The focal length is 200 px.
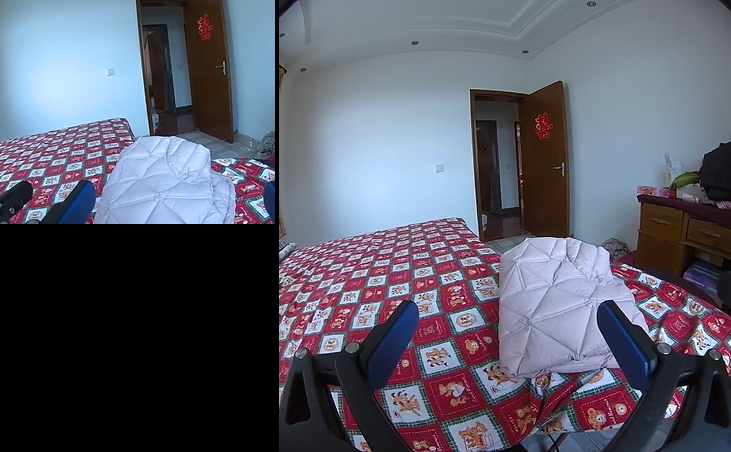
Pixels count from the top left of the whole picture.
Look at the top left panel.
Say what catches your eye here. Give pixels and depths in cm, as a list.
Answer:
- bed [58, 162]: 83.5 cm

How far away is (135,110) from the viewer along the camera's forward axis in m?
2.420

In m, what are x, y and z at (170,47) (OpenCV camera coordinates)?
(0.609, -1.262, 3.779)

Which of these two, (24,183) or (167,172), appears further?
(167,172)

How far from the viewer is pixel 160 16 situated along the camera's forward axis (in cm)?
357.8

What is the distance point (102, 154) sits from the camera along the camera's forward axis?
87.7 cm

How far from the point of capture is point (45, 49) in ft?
6.993

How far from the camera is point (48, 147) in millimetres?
1089

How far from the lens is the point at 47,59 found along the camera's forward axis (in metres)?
2.154

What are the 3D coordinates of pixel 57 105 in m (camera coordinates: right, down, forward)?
(-0.943, -0.077, 2.242)

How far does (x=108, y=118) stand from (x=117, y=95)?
0.945 ft

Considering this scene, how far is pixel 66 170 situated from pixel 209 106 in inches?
78.01

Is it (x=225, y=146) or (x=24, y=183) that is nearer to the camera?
(x=24, y=183)

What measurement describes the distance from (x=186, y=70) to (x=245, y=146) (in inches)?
95.52

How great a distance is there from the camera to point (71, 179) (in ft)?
2.169

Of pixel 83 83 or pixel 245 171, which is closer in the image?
pixel 245 171

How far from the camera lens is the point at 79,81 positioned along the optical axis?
226.1cm

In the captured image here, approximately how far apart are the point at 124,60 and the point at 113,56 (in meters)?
0.144
